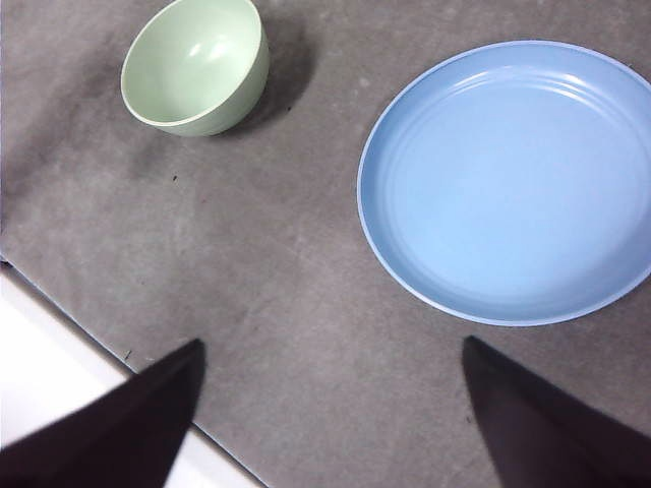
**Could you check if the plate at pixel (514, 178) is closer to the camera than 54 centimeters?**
yes

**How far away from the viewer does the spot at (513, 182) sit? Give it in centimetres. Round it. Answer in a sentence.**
From where the picture was taken, the spot at (513, 182) is about 31 centimeters away.

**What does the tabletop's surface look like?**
It is a mottled grey-brown with a few small dark marks.

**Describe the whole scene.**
A round blue plate and a pale green bowl rest on a mottled grey-brown surface, both empty. Two dark, out-of-focus gripper fingers reach in from the bottom, and a white area lies past the surface's edge at the lower left.

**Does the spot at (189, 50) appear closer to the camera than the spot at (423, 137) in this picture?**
no

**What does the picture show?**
Two pieces of tableware sit on a dark surface, with blurry dark gripper fingers at the bottom edge.

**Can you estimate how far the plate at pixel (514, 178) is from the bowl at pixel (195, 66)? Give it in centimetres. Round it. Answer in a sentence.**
The segment joining the bowl at pixel (195, 66) and the plate at pixel (514, 178) has a length of 31 centimeters.

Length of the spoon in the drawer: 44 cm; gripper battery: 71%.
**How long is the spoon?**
44 cm

